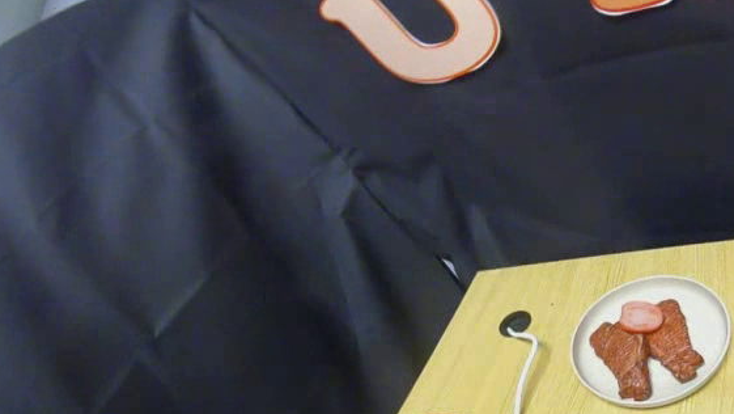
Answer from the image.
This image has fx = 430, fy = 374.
1. Between point (246, 380) and point (707, 142), what's closest to the camera?
point (707, 142)
2. depth of point (561, 395)
Give it in centimeters. Write numbers in words.
forty-four centimetres
3. Determine whether point (715, 59) or point (407, 77) is closer to the camera.
point (715, 59)
4. How far apart are point (246, 380) and point (707, 142) in real space, point to point? Give it in centimeters. Write numbers in words.
ninety-nine centimetres
5. Tell me how far into the scene point (453, 55) sits, measured from the camera. Give it in centimeters. Write numbers in words.
seventy-two centimetres
